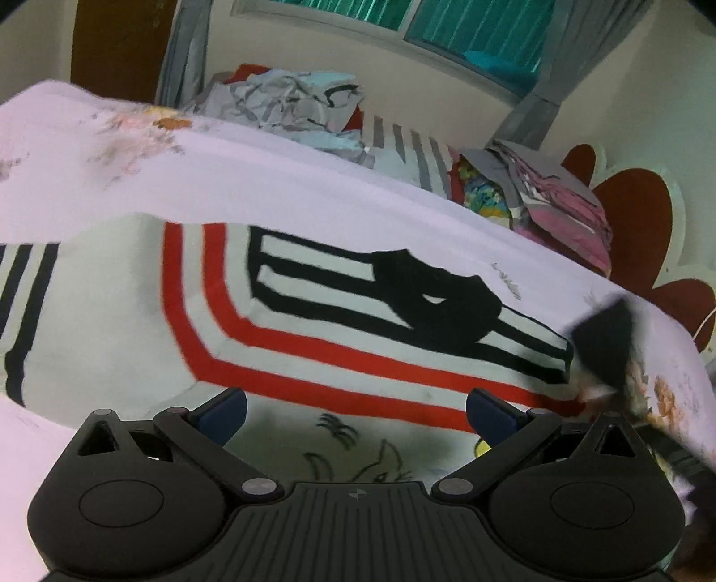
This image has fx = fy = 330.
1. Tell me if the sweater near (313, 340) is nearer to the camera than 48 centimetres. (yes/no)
yes
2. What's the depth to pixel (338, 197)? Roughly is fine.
approximately 39 centimetres
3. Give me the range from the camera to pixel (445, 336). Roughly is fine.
approximately 31 centimetres
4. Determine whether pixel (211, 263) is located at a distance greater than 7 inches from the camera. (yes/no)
yes
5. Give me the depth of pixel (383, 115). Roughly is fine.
approximately 155 centimetres
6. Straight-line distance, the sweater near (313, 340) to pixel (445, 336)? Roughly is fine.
approximately 13 centimetres
